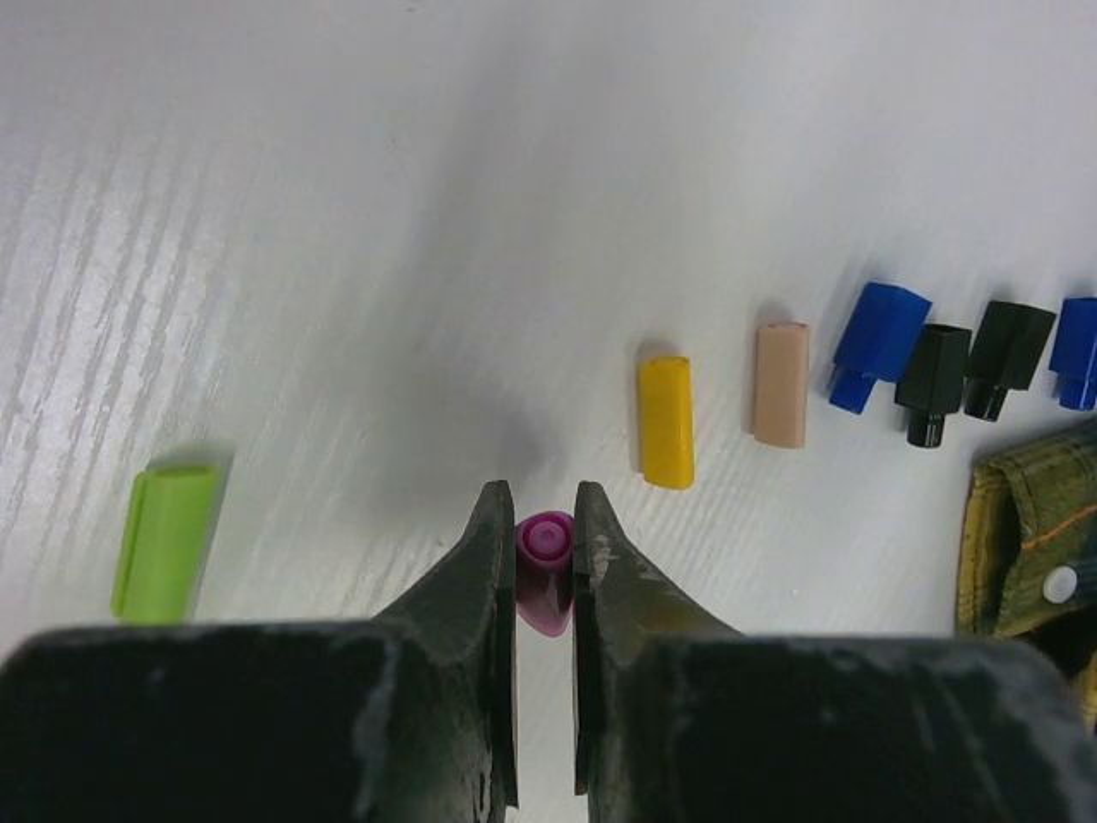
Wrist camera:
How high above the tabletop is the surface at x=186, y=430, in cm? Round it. 0 centimetres
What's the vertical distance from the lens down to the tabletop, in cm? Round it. 14 centimetres
